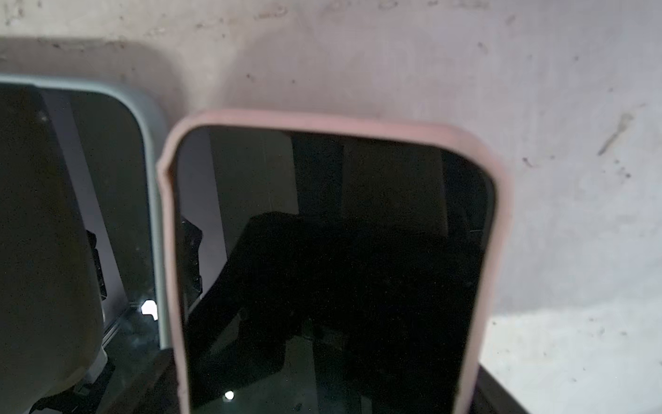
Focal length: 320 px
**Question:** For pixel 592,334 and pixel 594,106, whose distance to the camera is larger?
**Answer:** Pixel 592,334.

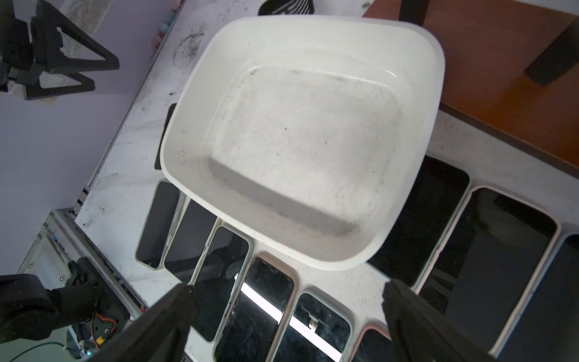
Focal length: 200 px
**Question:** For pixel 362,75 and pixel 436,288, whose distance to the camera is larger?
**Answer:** Pixel 362,75.

